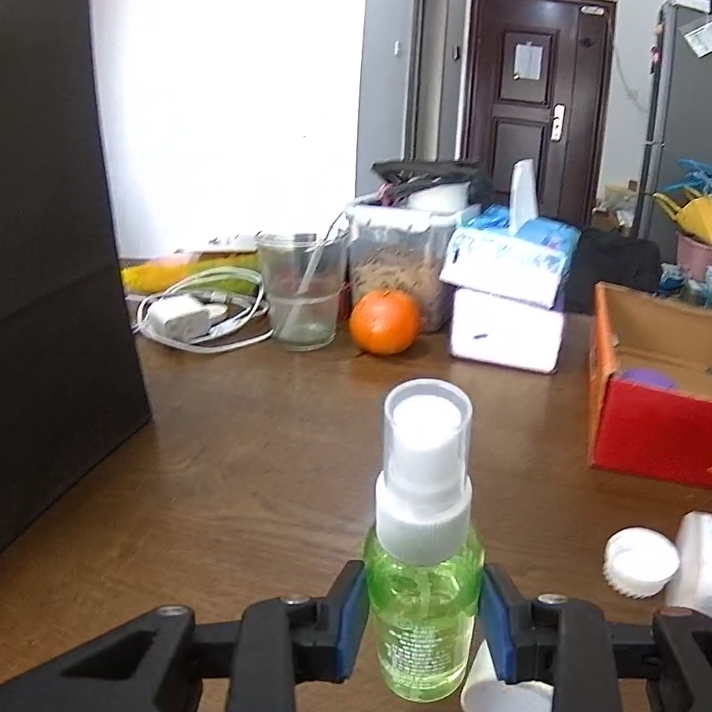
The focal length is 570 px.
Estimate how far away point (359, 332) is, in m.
0.502
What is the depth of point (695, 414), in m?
0.341
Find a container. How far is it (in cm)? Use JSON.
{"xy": [300, 267], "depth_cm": 47.7}
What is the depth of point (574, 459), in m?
0.393
